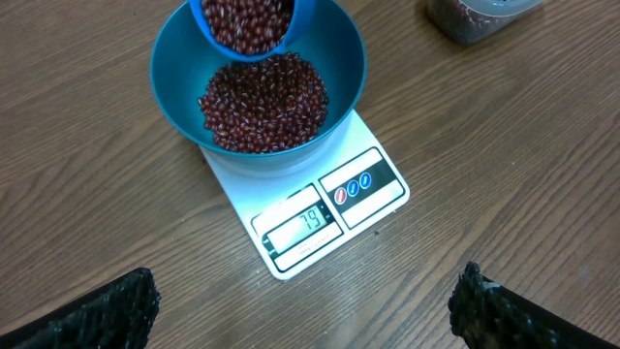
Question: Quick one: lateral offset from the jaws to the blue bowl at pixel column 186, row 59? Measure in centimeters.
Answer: 11.1 centimeters left

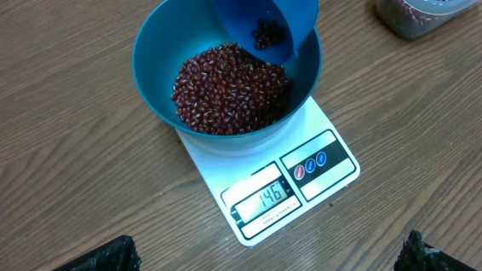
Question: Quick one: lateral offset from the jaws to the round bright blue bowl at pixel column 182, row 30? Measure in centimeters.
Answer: 9.5 centimeters left

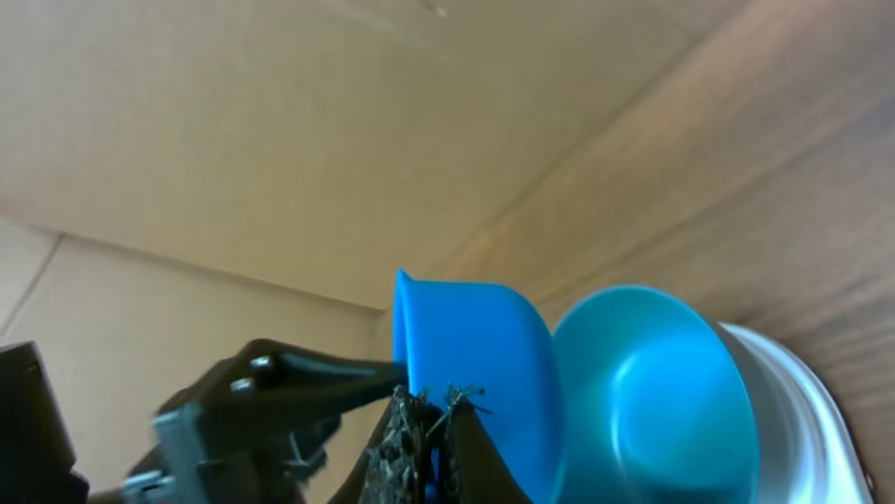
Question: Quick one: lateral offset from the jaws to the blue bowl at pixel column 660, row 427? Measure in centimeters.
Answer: 14.7 centimeters right

